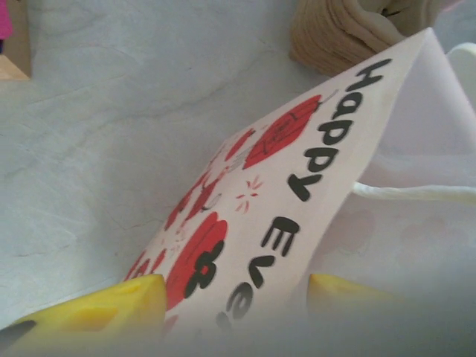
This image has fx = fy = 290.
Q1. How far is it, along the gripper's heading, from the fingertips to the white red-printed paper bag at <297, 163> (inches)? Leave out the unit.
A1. 1.5

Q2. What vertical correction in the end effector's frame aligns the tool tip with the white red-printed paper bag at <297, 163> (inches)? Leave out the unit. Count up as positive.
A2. 1.1

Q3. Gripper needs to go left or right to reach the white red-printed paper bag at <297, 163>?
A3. right

